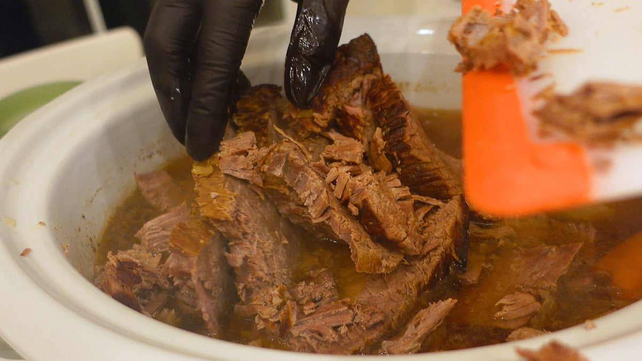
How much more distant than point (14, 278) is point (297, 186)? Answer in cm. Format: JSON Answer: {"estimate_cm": 4.0}
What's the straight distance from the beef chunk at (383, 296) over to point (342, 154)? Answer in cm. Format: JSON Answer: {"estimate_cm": 7.1}
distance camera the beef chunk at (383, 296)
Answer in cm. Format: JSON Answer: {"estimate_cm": 26.9}
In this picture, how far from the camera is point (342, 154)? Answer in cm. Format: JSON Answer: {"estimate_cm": 29.3}
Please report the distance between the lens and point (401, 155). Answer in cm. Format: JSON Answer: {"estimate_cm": 30.6}
